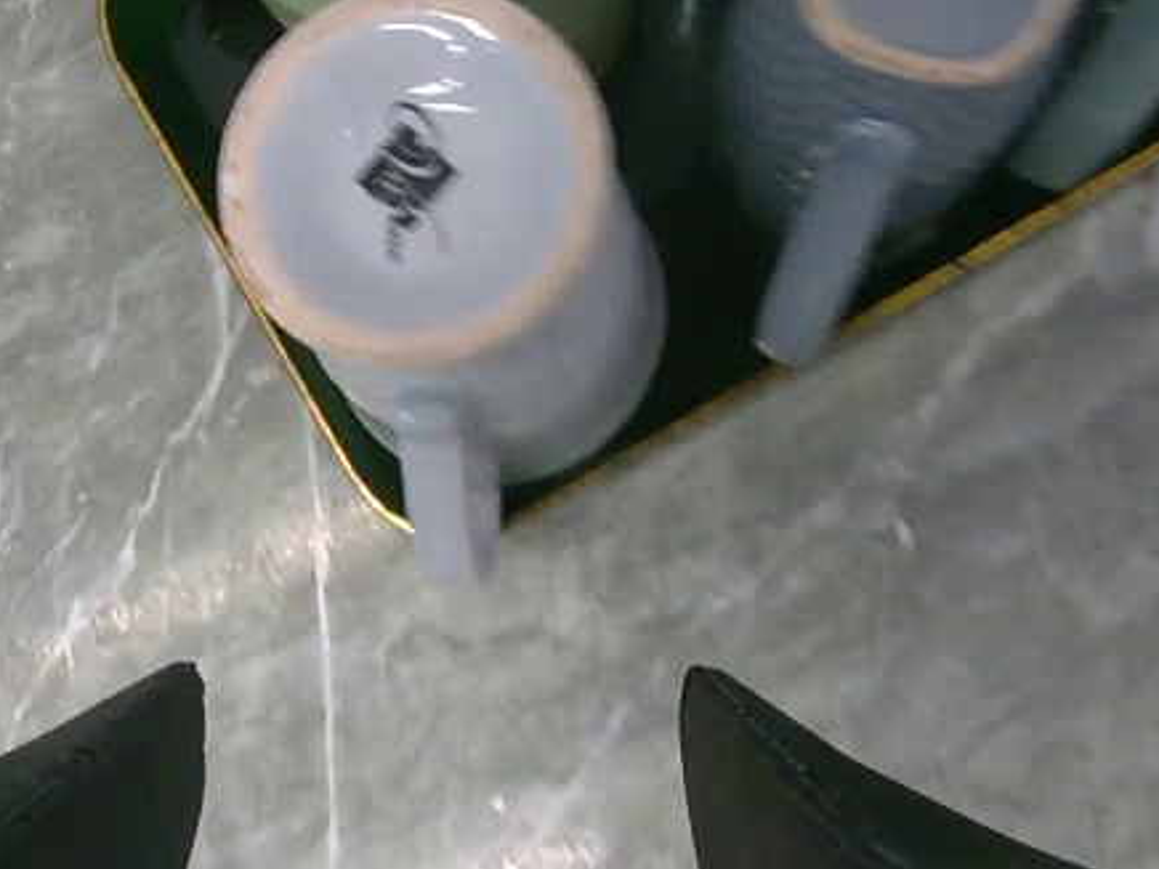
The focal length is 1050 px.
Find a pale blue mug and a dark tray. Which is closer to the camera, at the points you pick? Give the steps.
Pale blue mug: pixel (439, 227), depth ≈ 18.0 cm
Dark tray: pixel (349, 445), depth ≈ 27.3 cm
Compare the depths: 18.0 < 27.3
Closer to the camera: pale blue mug
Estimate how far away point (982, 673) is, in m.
0.266
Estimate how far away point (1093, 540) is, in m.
0.258
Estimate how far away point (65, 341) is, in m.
0.299
